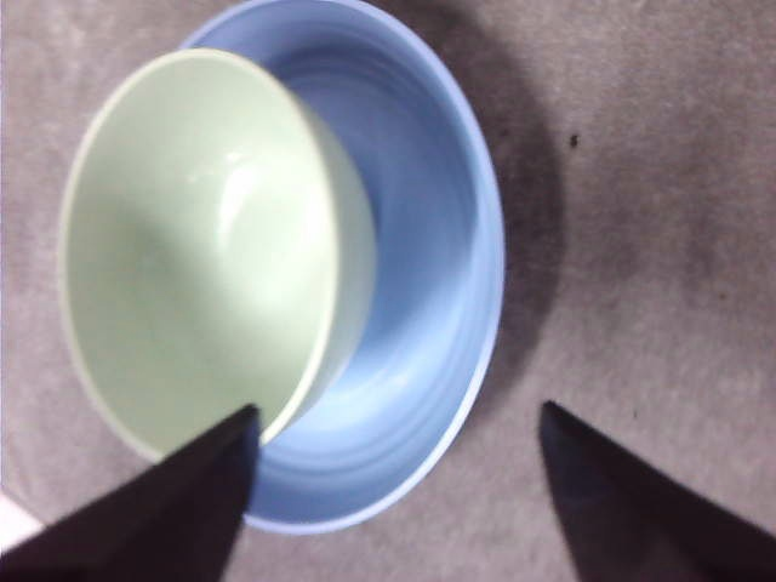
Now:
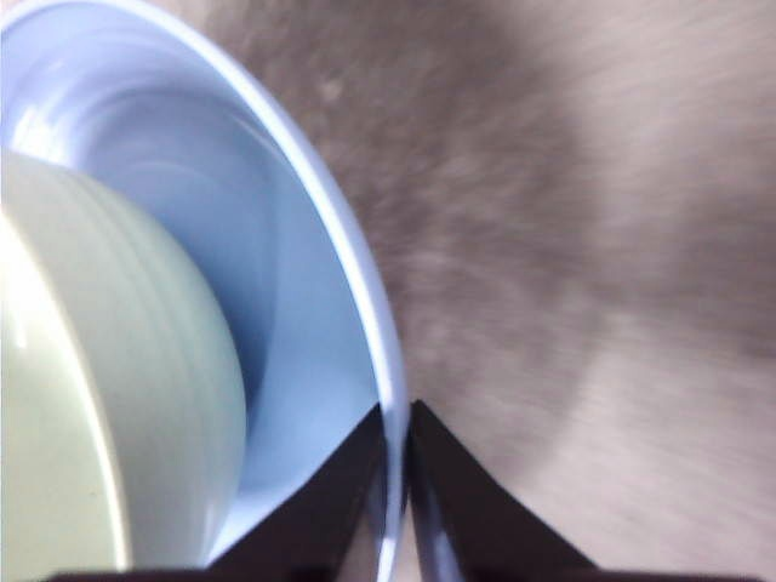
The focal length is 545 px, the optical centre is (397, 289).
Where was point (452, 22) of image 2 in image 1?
out of view
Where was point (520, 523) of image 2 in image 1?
on the gripper
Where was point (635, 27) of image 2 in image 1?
out of view
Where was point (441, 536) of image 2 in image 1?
on the gripper
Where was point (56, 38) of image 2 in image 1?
out of view
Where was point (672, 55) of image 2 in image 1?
out of view
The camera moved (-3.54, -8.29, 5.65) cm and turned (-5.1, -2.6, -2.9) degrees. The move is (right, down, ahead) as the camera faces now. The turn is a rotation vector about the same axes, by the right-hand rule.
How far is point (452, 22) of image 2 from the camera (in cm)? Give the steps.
In image 1: out of view, so can't triangulate
Depth ≈ 15.9 cm
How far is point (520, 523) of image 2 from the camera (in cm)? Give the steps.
In image 1: it moves with the camera, so can't triangulate
Depth ≈ 7.5 cm
